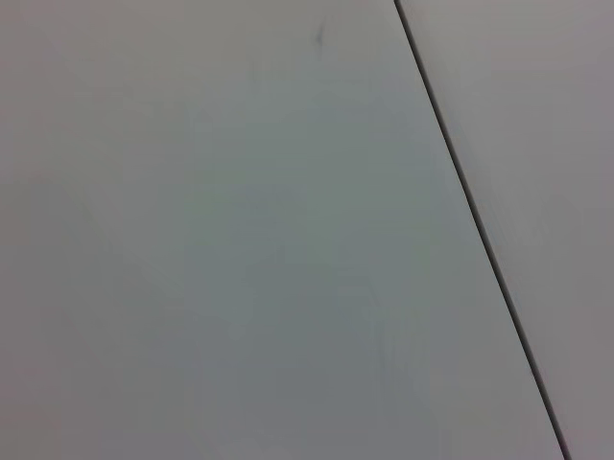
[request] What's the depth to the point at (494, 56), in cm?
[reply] 34.5 centimetres
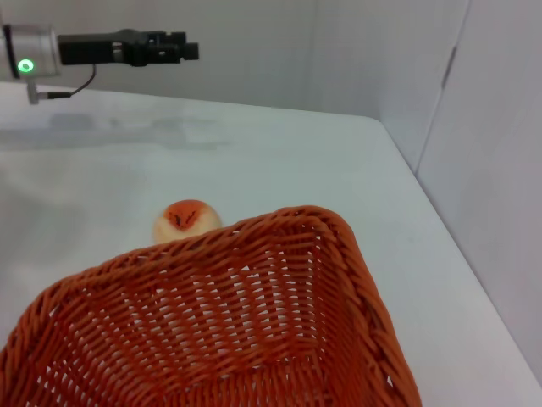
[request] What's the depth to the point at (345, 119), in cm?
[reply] 81.9 centimetres
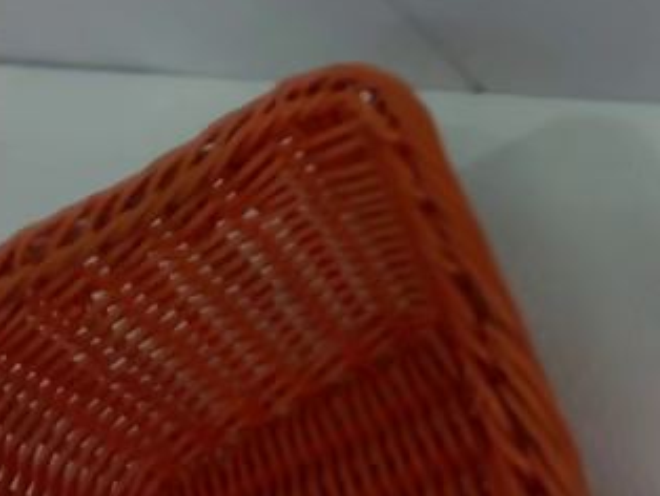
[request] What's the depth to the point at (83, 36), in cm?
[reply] 57.3 centimetres
